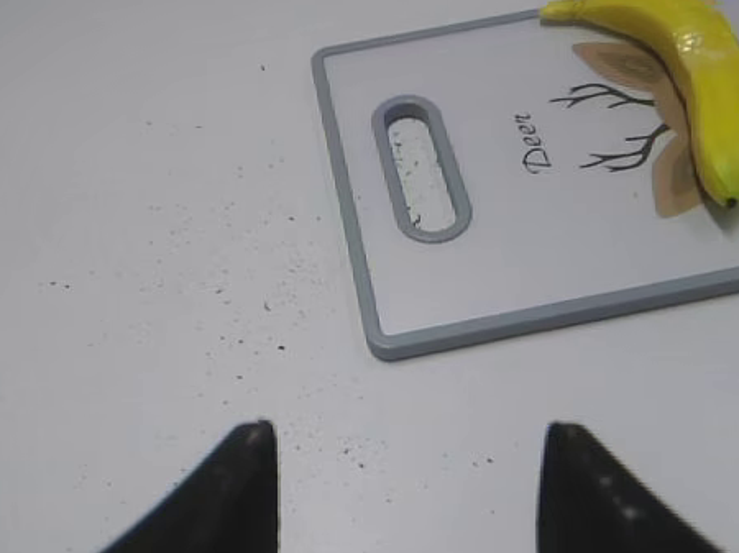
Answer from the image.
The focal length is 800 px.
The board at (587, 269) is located 11 in from the end effector's fingertips.
